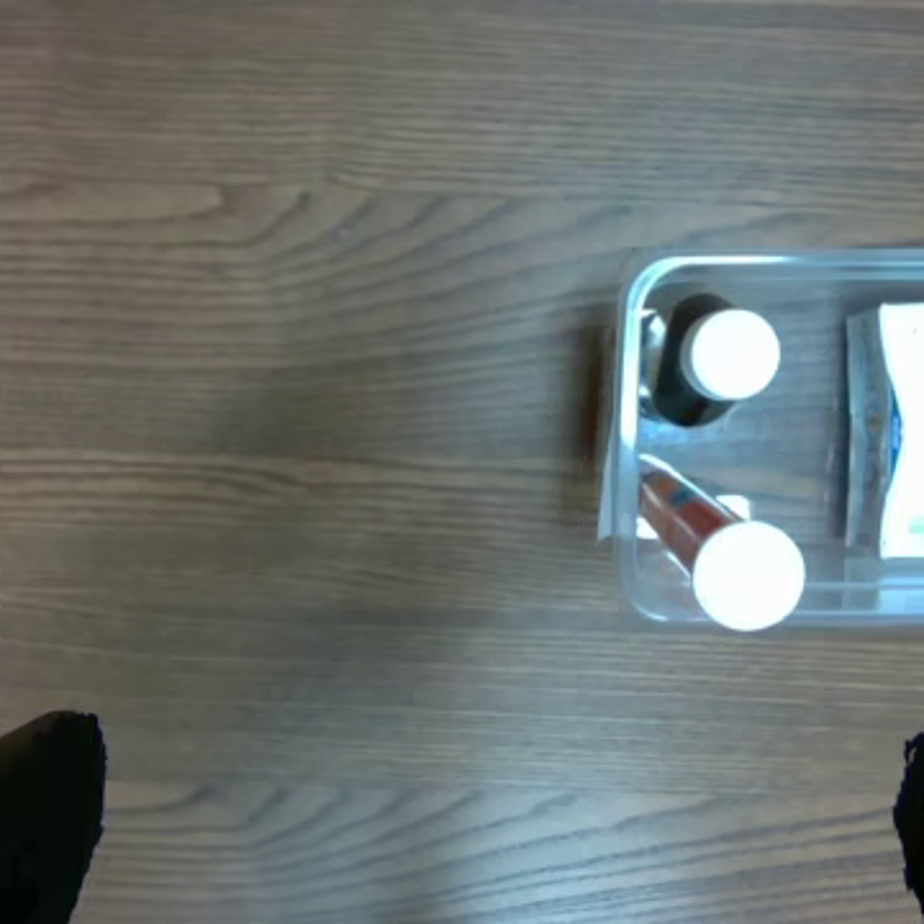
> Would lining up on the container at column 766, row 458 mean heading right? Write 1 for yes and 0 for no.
1
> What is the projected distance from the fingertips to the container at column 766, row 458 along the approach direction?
11.3in
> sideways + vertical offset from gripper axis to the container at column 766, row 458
5.0in to the right; 3.9in down
